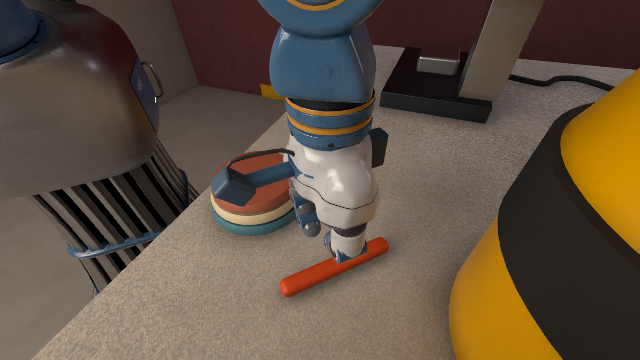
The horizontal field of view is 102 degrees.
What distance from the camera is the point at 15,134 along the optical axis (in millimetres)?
444

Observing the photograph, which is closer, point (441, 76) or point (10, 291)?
point (441, 76)

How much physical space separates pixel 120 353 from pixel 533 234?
0.382 meters

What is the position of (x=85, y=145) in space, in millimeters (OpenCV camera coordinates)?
(-449, -66, 497)

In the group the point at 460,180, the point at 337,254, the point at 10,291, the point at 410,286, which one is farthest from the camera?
the point at 10,291

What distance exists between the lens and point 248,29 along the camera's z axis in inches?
81.45

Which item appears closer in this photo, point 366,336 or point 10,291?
point 366,336

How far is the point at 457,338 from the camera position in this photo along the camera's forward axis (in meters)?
0.255

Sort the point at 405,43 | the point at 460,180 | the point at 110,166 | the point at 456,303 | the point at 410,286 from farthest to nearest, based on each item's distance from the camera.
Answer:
the point at 405,43 → the point at 110,166 → the point at 460,180 → the point at 410,286 → the point at 456,303

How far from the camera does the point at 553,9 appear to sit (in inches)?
53.44

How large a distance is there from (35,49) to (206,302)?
472mm

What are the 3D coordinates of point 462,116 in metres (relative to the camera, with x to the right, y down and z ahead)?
(0.323, -0.144, 0.589)

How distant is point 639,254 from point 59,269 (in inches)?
67.30

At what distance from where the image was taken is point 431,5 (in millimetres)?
1538

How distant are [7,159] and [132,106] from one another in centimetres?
21.8

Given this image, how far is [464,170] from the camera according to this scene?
18.51 inches

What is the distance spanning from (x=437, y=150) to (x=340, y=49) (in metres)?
0.452

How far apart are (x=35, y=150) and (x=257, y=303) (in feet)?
1.679

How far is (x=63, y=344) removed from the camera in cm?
27.5

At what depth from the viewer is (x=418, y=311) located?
0.294 m

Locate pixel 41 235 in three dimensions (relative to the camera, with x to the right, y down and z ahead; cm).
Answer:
(-139.1, 27.7, 129.9)

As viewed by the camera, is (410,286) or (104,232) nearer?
(410,286)

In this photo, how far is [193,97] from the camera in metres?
2.438
